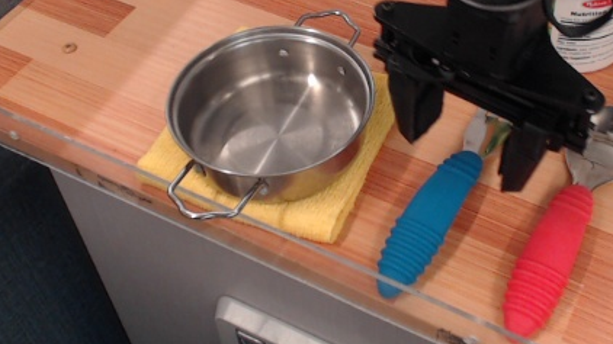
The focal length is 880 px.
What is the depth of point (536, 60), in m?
0.357
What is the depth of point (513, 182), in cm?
38.4
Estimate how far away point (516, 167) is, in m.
0.375
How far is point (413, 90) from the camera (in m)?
0.379
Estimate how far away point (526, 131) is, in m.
0.355
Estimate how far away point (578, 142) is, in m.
0.356
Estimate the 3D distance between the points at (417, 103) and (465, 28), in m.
0.062
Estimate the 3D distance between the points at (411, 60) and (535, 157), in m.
0.066
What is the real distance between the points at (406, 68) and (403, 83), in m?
0.009
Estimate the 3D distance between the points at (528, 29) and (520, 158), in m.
0.056
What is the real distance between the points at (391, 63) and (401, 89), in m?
0.014
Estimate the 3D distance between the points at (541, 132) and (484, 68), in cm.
3.4
